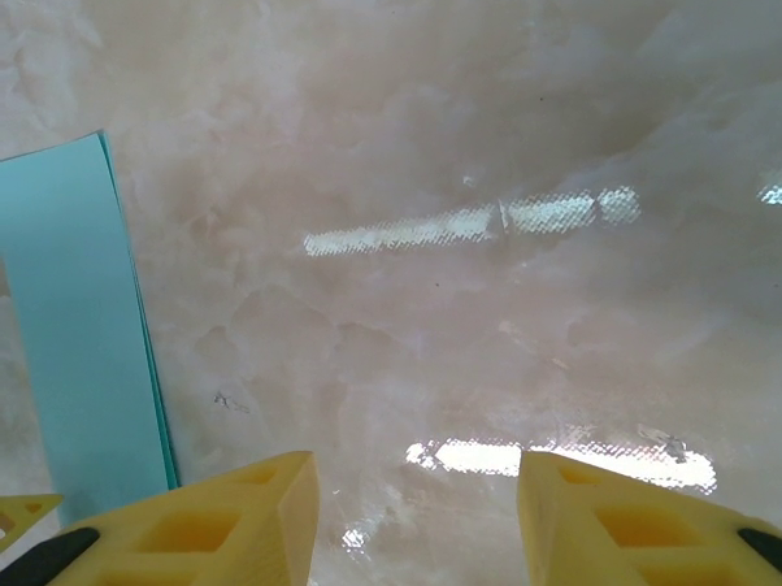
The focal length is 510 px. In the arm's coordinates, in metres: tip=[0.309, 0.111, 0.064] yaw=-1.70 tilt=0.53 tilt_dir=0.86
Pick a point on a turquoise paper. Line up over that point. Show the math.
Turquoise paper: at (65, 244)
Where the gripper would land: (504, 378)
Offset right in the image ~ -0.192 m
Offset up in the image ~ 0.031 m
Image right, in the arm's axes = (cos(yaw), sin(yaw)) = (cos(-1.70), sin(-1.70)) = (-0.129, -0.992)
Image up, in the arm's axes = (-sin(yaw), cos(yaw)) = (0.992, -0.129)
Move = offset right * image right + offset up * image up = -0.192 * (-0.129, -0.992) + 0.031 * (0.992, -0.129) = (0.056, 0.186) m
Target = tip + move = (0.309, 0.111) + (0.056, 0.186) = (0.365, 0.297) m
Distance to move = sqrt(0.056**2 + 0.186**2) = 0.194 m
Lined up before moving (within 0.02 m)? 0.194 >= 0.02, so no
